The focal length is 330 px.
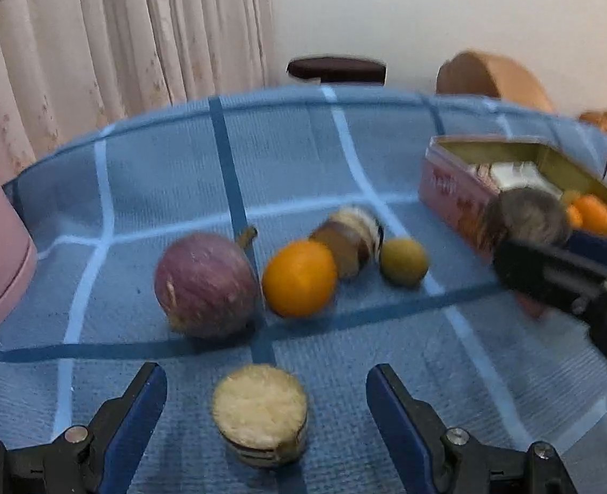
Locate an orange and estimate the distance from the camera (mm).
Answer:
(300, 278), 153 mm

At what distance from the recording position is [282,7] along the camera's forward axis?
6.534 ft

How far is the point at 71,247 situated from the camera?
0.206 metres

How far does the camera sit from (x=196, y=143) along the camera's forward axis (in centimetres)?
25.4

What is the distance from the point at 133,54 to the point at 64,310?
1.206 metres

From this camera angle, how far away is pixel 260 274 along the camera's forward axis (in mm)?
189

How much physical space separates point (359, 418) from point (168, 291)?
3.82 inches

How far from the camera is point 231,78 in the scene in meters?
1.754

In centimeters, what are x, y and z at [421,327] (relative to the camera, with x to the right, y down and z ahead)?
(6.3, 4.0, 16.1)

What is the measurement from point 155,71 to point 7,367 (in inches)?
47.86

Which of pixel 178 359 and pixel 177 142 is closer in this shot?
pixel 178 359

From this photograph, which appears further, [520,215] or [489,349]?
[489,349]

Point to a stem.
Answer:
[247, 238]

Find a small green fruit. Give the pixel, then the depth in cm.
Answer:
[403, 262], 17.7 cm

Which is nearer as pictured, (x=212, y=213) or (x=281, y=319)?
(x=281, y=319)

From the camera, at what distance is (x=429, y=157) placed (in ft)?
0.771

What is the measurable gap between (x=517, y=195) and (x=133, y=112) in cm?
133.1

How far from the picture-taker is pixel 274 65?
222.9 cm

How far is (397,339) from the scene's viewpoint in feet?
0.511

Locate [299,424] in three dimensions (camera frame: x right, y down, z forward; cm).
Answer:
(0.0, 5.8, 9.8)
